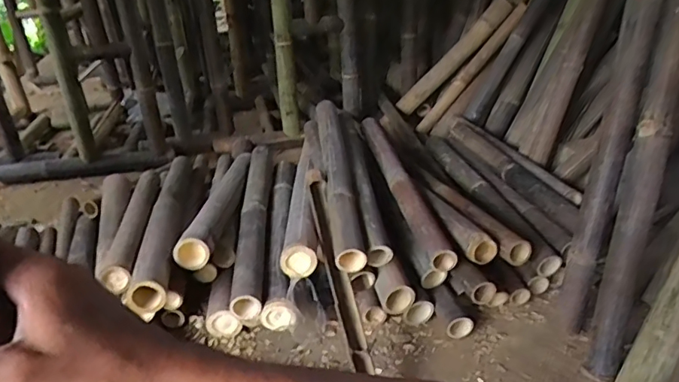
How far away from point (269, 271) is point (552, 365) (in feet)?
1.895

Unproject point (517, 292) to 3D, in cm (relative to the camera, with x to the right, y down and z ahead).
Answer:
(38.0, 21.8, 108.4)

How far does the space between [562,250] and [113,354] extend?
3.391ft

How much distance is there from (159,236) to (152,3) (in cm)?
100.1

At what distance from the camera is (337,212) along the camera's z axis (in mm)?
1084

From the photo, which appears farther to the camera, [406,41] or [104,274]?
[406,41]

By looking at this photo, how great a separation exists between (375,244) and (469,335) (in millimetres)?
264

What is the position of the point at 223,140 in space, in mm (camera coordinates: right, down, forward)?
(-434, -191, 1905)

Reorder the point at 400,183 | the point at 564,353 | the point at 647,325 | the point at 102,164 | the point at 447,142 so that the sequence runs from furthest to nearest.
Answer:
the point at 102,164 > the point at 447,142 > the point at 400,183 > the point at 564,353 > the point at 647,325

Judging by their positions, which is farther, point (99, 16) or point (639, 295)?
point (99, 16)

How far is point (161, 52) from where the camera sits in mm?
1804

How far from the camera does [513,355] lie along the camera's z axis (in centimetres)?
97.9

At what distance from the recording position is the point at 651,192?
81.2 centimetres

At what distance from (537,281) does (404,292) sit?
0.305m

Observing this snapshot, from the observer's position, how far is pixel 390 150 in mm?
1327

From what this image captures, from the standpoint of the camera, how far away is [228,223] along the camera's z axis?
1185mm

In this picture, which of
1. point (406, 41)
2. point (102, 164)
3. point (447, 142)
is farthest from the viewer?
point (406, 41)

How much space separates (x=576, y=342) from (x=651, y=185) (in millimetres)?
364

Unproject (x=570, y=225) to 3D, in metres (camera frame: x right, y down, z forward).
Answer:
(0.499, 0.074, 1.098)

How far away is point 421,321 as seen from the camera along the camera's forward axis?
3.467 feet

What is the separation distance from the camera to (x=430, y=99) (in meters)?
2.013

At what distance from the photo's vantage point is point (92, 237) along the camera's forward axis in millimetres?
1279

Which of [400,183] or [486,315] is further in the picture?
[400,183]
